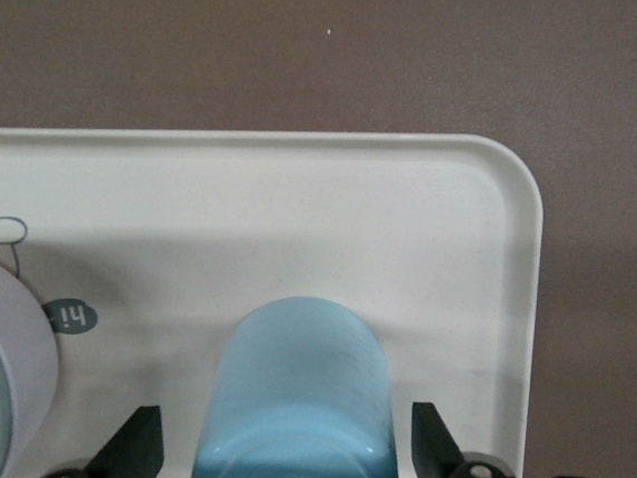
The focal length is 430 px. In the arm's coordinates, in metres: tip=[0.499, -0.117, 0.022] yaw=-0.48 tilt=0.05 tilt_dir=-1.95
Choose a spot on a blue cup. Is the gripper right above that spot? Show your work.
Blue cup: at (296, 407)
Where the gripper would land: (292, 382)
Offset right in the picture: about 0.005 m
Offset up in the picture: about 0.029 m (as if seen from straight overhead; perspective puts the point's pixel below the landing spot)
Picture right, in the arm's axes = (cos(yaw), sin(yaw)) = (cos(-0.48), sin(-0.48)) = (0.887, -0.462)
Picture up, in the arm's axes = (-sin(yaw), cos(yaw)) = (0.462, 0.887)
Move = offset right * picture right + offset up * picture up = 0.005 * (0.887, -0.462) + 0.029 * (0.462, 0.887) = (0.018, 0.023) m
New position = tip + move = (0.499, -0.117) + (0.018, 0.023) = (0.517, -0.094) m
Distance to move = sqrt(0.018^2 + 0.023^2) = 0.029 m
Lined up (within 0.02 m)? 0.029 >= 0.02, so no
